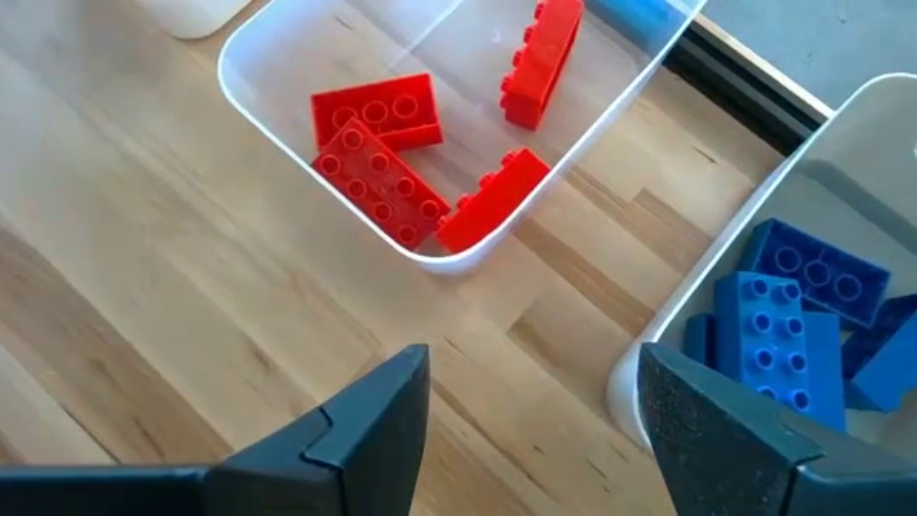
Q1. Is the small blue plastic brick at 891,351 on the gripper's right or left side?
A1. right

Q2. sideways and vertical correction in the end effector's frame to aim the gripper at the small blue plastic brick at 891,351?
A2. right 6.9in and down 2.2in

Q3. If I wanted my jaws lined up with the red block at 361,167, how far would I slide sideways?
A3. left 2.9in

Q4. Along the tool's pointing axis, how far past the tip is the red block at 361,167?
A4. 5.9in

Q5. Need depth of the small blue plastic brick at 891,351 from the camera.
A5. 9.0in

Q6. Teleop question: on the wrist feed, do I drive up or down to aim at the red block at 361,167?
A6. up

